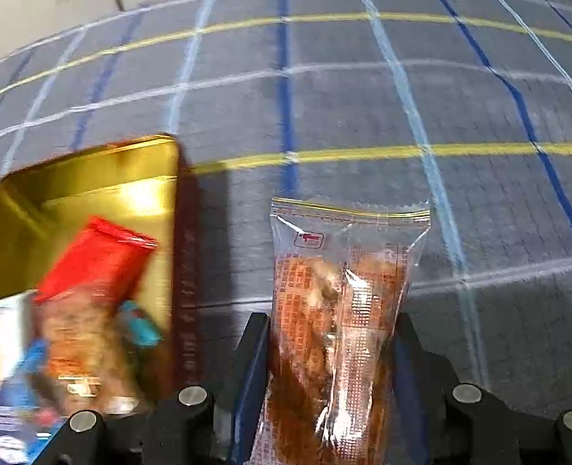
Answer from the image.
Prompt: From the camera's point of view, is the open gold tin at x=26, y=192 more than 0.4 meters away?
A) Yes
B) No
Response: B

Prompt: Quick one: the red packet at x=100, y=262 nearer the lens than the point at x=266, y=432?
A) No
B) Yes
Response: A

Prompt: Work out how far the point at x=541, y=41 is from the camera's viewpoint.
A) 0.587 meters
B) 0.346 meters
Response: B

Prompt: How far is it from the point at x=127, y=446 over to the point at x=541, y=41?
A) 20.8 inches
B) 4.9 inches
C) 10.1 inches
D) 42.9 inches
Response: A

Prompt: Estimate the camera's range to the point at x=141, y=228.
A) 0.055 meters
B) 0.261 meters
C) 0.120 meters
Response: B

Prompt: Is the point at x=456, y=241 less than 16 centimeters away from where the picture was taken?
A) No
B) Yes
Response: A

